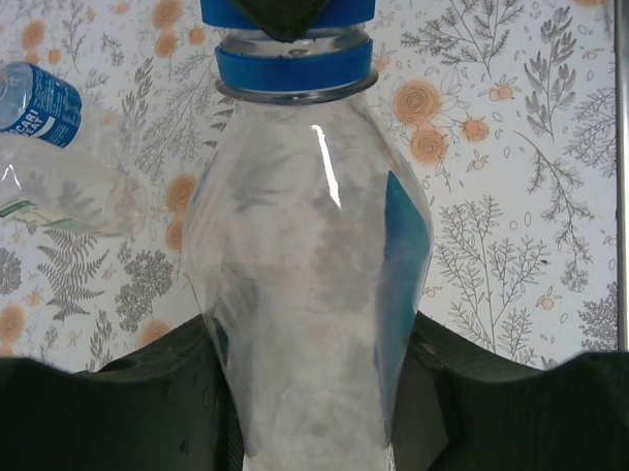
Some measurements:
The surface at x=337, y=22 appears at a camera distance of 61mm.
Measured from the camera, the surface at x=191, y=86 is 424mm away.
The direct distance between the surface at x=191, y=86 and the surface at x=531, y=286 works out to 372mm.
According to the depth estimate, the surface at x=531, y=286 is 301mm from the camera.
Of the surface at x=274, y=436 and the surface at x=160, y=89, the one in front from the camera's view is the surface at x=274, y=436.
